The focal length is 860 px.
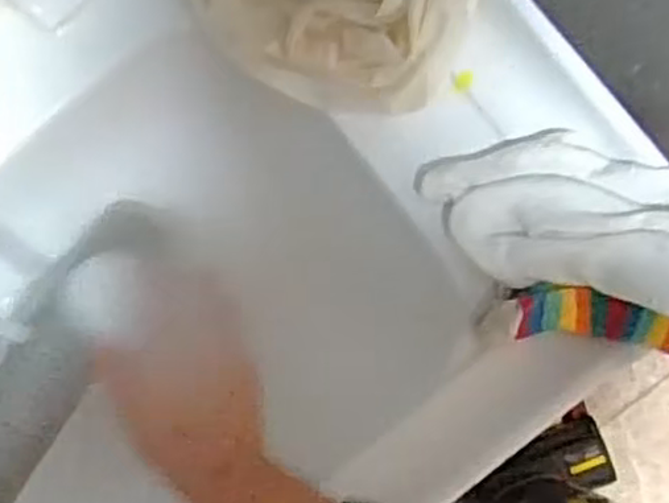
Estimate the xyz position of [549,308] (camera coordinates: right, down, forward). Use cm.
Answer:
(12.8, 3.4, 53.7)

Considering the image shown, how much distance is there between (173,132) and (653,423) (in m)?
1.01

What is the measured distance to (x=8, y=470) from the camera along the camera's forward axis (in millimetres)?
498

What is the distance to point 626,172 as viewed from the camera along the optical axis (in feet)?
1.78

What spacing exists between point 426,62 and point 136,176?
25.6cm

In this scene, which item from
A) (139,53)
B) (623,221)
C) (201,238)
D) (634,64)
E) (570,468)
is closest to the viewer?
(623,221)

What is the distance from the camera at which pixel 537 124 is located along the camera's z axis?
1.850 ft

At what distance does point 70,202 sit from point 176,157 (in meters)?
0.09

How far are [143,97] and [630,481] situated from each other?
1042 mm

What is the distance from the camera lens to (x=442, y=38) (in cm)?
52.8

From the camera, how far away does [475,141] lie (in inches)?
22.62

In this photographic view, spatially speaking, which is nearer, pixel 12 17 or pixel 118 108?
pixel 12 17

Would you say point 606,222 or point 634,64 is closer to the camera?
point 606,222

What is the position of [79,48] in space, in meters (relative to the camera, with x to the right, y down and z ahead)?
(-0.176, -0.141, 0.575)

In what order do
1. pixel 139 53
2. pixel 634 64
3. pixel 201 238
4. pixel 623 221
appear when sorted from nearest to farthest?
pixel 623 221 → pixel 139 53 → pixel 201 238 → pixel 634 64

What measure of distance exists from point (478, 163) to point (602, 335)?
0.13m

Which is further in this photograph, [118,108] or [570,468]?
[570,468]

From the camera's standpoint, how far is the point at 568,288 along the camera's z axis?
53.9 centimetres

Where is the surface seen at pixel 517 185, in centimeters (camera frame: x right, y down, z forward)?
(11.3, -4.1, 55.2)

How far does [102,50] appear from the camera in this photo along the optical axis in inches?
22.95

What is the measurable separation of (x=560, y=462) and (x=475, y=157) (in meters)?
0.88

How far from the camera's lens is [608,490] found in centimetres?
133.9

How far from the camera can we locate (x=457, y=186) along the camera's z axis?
0.55m
